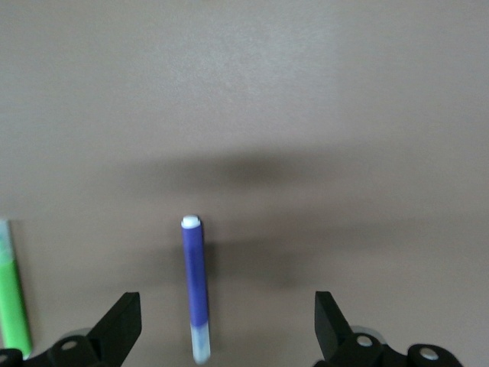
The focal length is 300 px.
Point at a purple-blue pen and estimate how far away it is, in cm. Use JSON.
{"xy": [196, 293], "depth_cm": 24.6}
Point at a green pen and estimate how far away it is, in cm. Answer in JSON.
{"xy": [14, 293], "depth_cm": 25.0}
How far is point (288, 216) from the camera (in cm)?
23.8
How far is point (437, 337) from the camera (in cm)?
26.2
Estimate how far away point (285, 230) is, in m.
0.240
